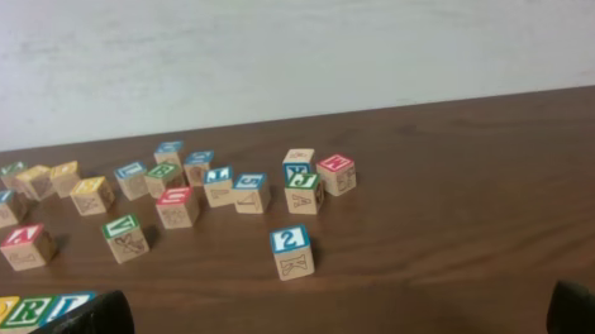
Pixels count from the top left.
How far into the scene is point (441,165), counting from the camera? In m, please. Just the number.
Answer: 0.451
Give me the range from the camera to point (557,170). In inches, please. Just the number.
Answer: 16.1
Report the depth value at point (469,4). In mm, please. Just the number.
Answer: 544
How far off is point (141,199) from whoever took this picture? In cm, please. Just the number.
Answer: 48.7
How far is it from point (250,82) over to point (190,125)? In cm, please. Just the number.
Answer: 11.8
